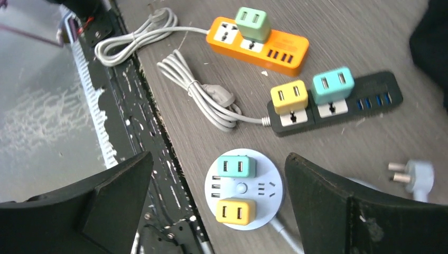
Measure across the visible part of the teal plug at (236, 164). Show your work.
Actual size: about 2.5 cm
Edges: (236, 155), (236, 177)
Size in pixels = 177 - 155 = 22 px
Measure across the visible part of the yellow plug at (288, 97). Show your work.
Actual size: about 4.0 cm
Edges: (272, 102), (307, 92)
Size in pixels = sqrt((307 - 272)^2 + (102 - 92)^2) = 36 px
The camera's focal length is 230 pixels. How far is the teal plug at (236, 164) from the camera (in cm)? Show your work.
Depth = focal length * actual size / size in pixels = 230 * 2.5 / 22 = 26.1 cm
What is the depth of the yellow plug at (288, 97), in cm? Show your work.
Depth = focal length * actual size / size in pixels = 230 * 4.0 / 36 = 25.6 cm
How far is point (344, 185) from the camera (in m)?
0.09
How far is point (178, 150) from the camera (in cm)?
38.3
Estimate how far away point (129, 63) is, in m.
0.46
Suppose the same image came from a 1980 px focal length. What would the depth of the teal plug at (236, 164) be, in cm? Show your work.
Depth = focal length * actual size / size in pixels = 1980 * 2.5 / 22 = 225.0 cm
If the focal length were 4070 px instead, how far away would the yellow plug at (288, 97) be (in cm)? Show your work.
Depth = focal length * actual size / size in pixels = 4070 * 4.0 / 36 = 452.2 cm
